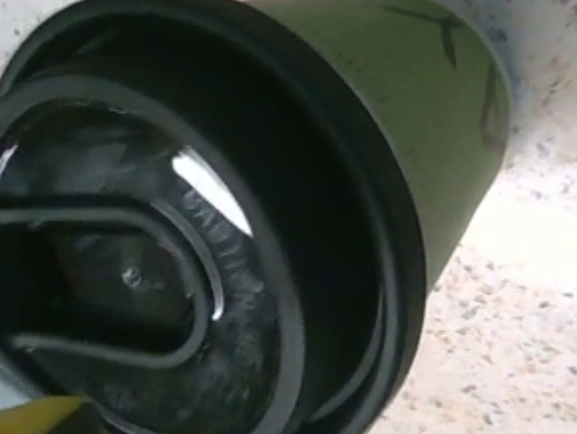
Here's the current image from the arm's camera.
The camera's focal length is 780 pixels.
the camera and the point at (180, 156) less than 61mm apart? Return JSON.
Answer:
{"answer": false}
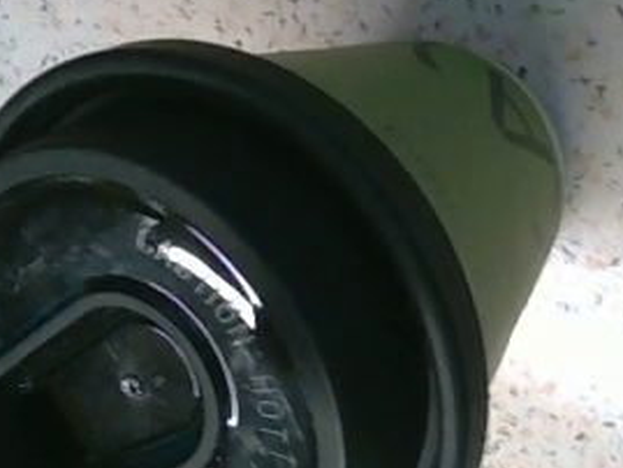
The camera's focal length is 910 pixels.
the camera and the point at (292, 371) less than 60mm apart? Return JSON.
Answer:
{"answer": false}
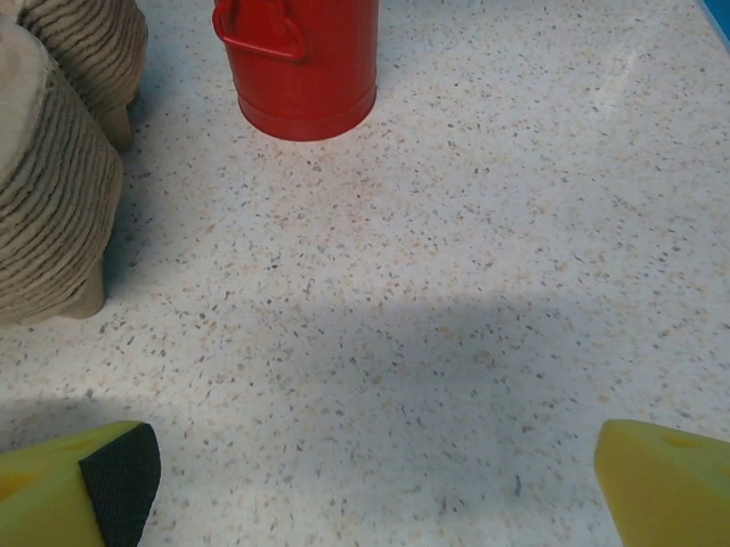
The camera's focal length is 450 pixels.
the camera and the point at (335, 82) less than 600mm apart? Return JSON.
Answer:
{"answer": true}
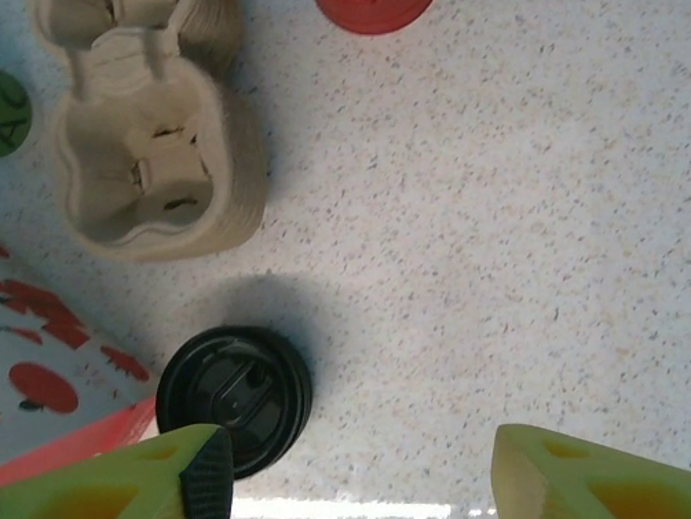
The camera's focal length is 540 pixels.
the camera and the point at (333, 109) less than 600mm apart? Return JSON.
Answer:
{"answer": true}
